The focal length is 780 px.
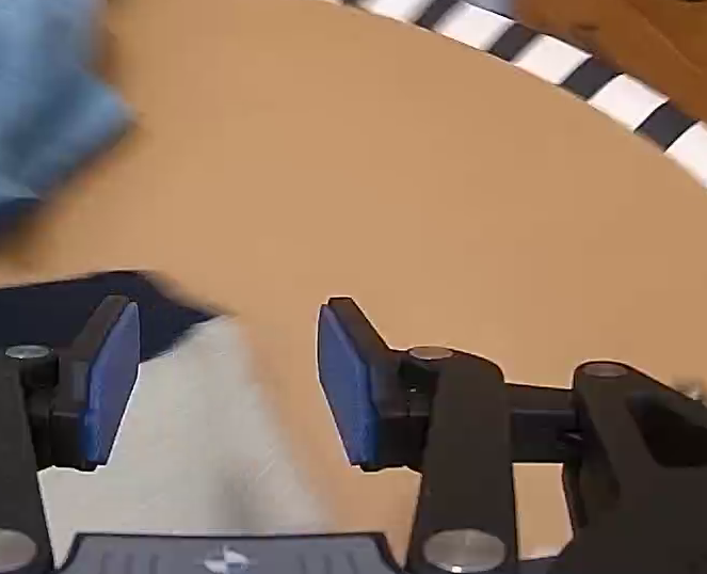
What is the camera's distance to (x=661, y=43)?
0.780 metres

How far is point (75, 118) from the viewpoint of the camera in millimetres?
323

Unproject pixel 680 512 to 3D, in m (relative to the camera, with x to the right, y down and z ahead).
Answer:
(0.030, 0.022, 0.067)

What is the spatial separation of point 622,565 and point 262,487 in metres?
0.184

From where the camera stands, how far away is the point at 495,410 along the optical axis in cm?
8.7

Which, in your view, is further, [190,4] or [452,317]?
[190,4]

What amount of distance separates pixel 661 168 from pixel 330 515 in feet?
0.656

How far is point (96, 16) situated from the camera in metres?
0.339

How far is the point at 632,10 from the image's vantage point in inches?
31.50

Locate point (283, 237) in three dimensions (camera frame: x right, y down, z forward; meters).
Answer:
(-0.027, -0.019, 0.309)

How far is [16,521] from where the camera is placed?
0.203 feet

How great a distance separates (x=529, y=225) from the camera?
309 mm

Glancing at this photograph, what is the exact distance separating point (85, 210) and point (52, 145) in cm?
3.1

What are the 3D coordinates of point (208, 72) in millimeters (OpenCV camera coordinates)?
(-70, -104, 371)

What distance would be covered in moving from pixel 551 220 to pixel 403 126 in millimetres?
81

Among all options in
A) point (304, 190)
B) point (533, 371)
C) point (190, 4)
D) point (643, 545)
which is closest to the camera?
point (643, 545)

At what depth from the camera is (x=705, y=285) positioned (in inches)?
11.26

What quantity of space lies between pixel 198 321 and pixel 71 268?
0.066 meters

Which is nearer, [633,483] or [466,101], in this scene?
[633,483]

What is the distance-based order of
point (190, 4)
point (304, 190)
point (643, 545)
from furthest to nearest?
point (190, 4), point (304, 190), point (643, 545)

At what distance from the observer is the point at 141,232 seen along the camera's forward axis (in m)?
0.311

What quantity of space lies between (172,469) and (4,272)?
119mm
